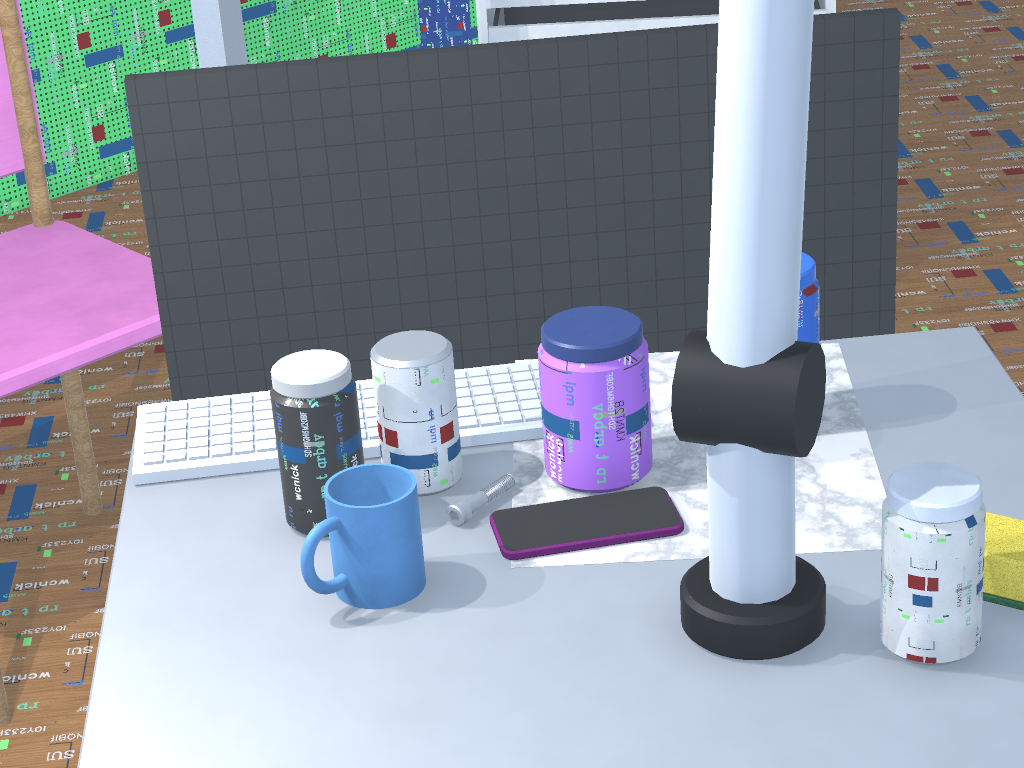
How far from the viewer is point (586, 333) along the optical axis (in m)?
1.642

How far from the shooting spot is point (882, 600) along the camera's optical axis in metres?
1.435

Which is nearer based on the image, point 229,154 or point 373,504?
point 373,504

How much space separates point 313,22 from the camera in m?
4.669

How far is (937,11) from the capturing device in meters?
5.140

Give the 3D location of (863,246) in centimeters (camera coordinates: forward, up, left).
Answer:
(223.0, 14.7, -37.6)

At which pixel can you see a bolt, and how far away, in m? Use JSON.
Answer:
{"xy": [478, 500], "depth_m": 1.653}

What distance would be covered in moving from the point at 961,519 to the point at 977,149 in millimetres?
2996

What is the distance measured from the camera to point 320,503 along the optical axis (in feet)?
5.323

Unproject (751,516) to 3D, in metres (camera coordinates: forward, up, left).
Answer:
(1.420, -0.090, -0.163)

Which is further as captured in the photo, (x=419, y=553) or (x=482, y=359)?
(x=482, y=359)

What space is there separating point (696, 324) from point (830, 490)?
2.021 feet

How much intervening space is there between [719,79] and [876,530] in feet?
1.388

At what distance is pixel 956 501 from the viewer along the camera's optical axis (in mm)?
1374

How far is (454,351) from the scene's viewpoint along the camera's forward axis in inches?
88.26

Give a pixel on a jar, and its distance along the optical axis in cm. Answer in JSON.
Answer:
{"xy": [595, 399], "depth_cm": 163.4}

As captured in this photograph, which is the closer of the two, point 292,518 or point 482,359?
point 292,518

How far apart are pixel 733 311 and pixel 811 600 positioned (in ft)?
0.731

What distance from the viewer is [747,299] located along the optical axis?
136.4 cm
